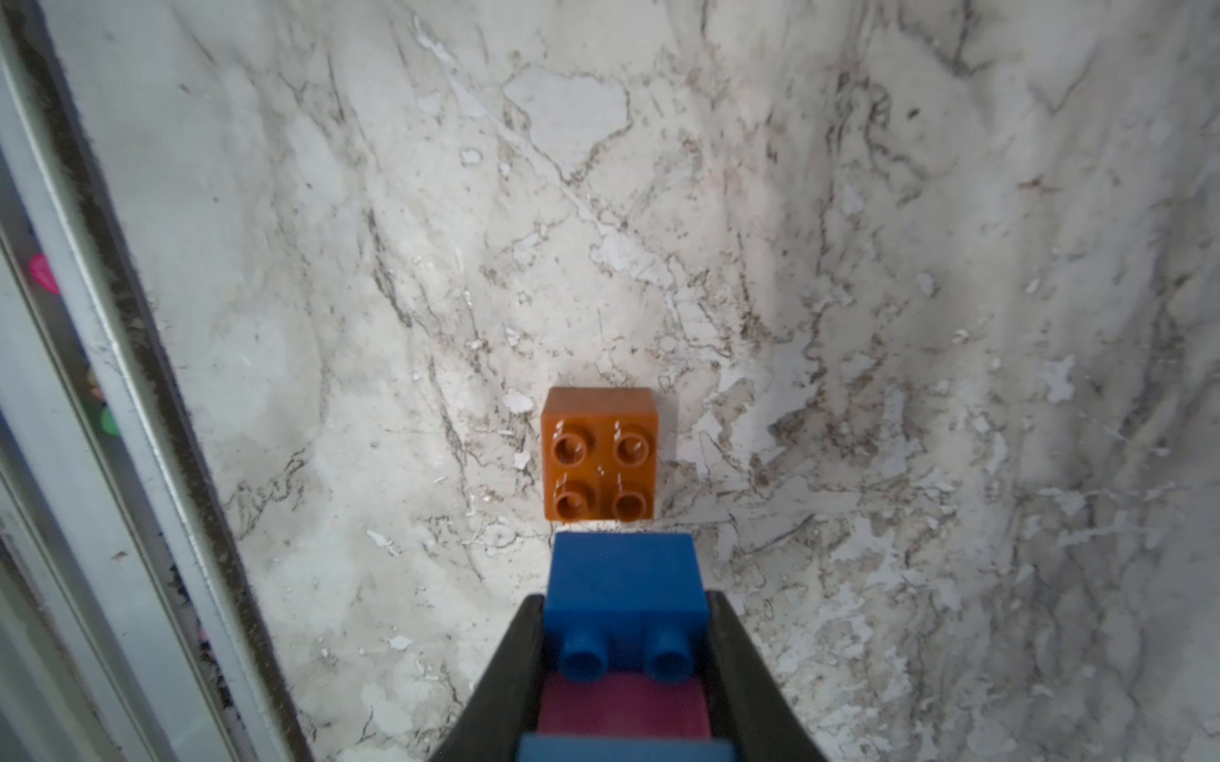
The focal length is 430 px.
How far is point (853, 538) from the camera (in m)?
0.153
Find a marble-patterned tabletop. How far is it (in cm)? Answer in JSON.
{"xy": [858, 264], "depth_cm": 12.4}
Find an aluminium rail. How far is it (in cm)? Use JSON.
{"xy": [132, 369], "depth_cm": 12.3}
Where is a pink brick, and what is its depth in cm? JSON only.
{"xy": [620, 705], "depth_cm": 7.4}
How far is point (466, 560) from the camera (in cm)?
14.9
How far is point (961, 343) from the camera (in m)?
0.132
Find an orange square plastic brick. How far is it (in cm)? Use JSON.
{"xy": [599, 454], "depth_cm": 11.6}
